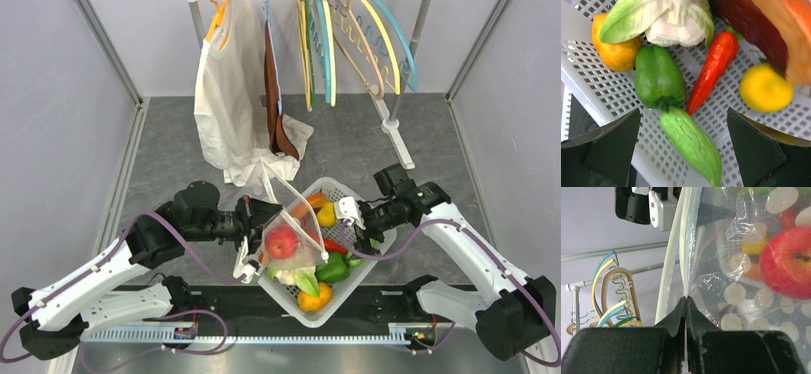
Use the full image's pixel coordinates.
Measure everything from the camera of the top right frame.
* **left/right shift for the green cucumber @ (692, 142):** Right by 1.1 centimeters
